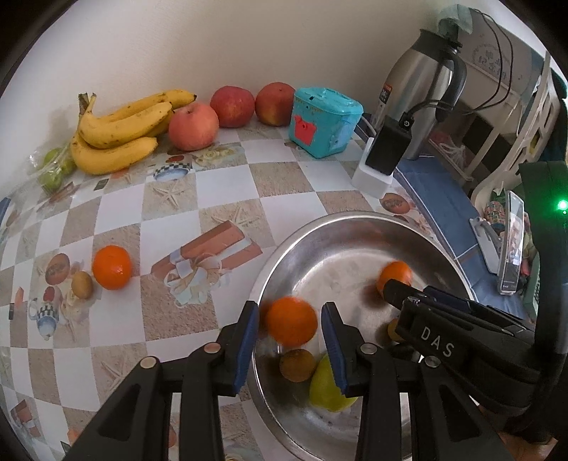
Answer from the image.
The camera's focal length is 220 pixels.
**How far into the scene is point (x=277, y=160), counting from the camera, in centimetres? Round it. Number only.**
27

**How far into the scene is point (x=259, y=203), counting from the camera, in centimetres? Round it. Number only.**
23

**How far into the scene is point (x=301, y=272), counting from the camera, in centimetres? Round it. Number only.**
18

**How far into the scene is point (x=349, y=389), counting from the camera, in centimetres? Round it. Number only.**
6

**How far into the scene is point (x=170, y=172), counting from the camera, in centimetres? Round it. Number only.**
23

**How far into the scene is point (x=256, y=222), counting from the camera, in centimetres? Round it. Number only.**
21

